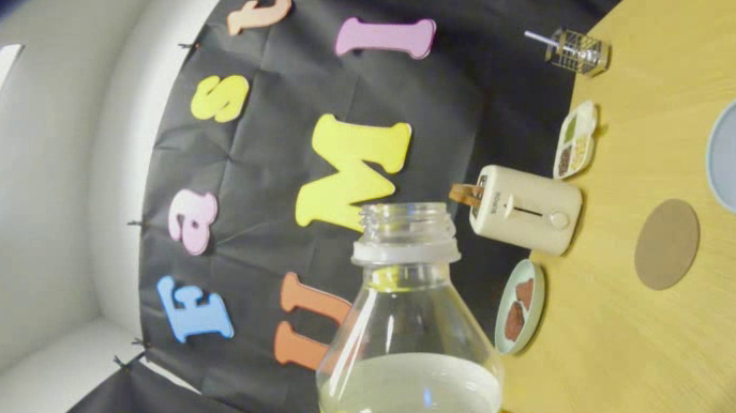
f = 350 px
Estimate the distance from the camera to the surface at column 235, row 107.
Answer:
1028 mm
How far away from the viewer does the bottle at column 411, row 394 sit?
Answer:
80 mm
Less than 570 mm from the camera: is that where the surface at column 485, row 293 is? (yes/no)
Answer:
no
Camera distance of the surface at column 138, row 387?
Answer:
951 mm
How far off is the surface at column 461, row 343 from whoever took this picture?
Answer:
91 mm
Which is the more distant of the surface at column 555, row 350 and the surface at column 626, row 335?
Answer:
the surface at column 555, row 350
